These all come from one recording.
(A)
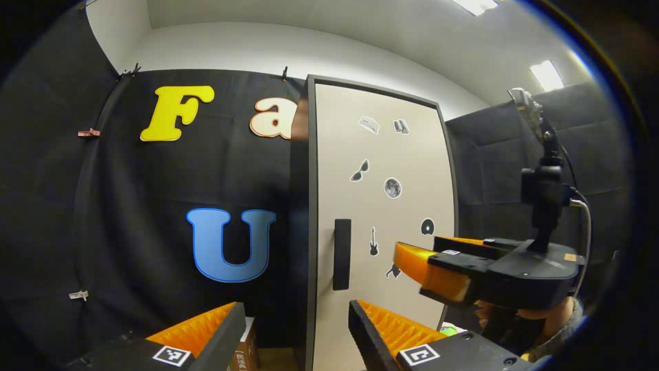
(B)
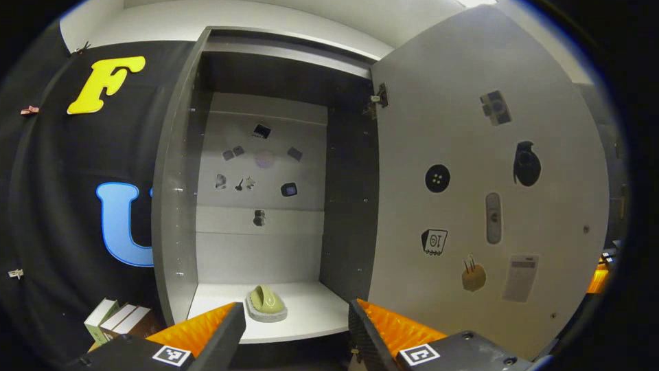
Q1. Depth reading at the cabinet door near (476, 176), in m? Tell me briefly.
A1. Its depth is about 0.220 metres.

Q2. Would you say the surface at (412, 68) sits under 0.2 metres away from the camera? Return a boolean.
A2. False

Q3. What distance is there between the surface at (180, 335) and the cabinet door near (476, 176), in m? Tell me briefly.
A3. My estimate is 0.311 metres.

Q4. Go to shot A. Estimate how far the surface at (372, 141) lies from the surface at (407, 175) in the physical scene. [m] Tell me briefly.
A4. Roughly 0.118 metres.

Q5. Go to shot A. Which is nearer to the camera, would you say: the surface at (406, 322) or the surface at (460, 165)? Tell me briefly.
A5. The closer one is the surface at (406, 322).

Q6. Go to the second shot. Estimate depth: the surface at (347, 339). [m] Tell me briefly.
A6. That's 0.391 metres.

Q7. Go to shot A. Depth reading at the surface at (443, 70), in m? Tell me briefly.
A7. I'd estimate 1.781 metres.

